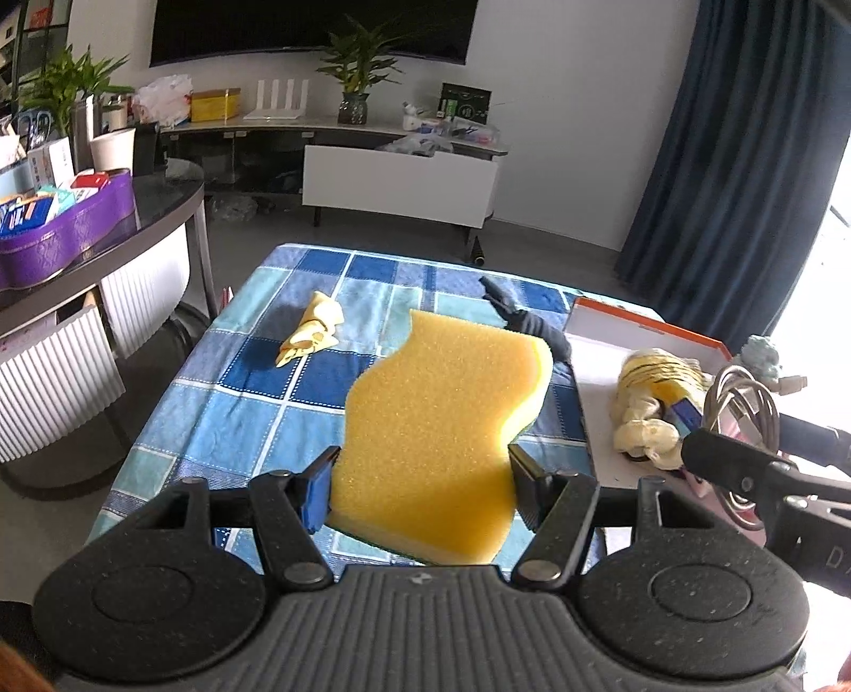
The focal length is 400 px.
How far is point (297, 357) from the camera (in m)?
0.33
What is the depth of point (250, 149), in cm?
119.1
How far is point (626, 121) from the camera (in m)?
1.28
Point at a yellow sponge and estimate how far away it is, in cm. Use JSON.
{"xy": [424, 486], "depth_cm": 12.0}
